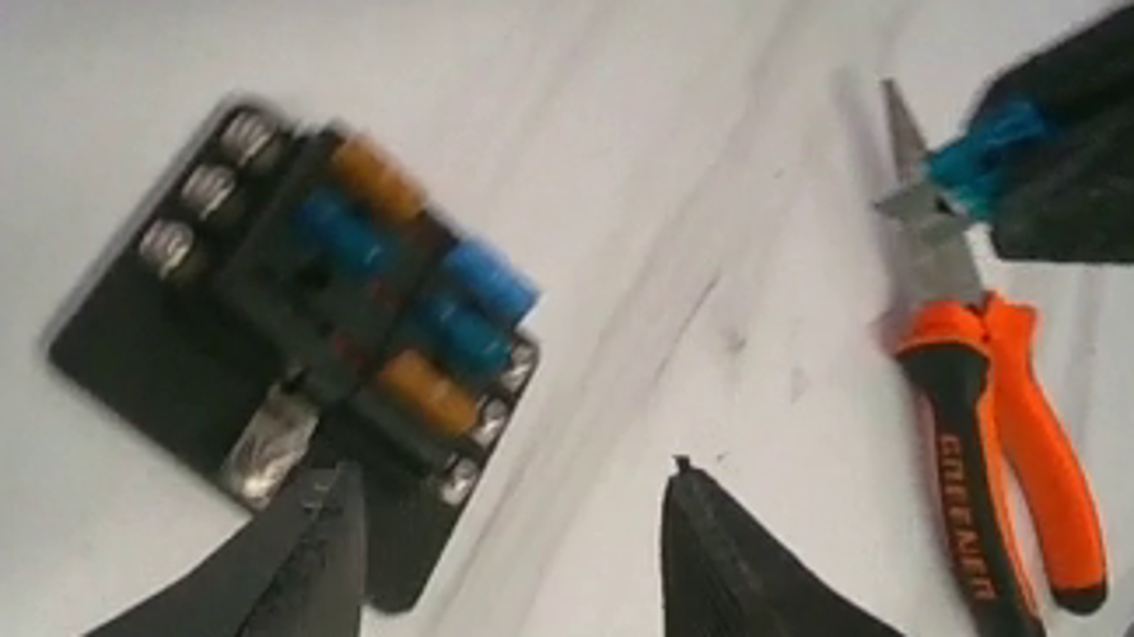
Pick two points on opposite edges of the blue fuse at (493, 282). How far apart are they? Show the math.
Actual size ≈ 1.9 cm
Endpoints: (456, 250), (527, 312)
Apparent size = √((527 − 456)² + (312 − 250)²) = 94 px
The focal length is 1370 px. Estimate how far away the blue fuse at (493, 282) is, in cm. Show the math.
Distance = focal length × actual size / apparent size = 1370 × 1.9 / 94 = 27.7 cm
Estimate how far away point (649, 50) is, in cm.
35.4
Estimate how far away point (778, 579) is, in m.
0.110
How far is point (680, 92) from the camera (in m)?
0.357
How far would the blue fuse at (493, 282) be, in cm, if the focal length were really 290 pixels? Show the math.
Distance = focal length × actual size / apparent size = 290 × 1.9 / 94 = 5.9 cm
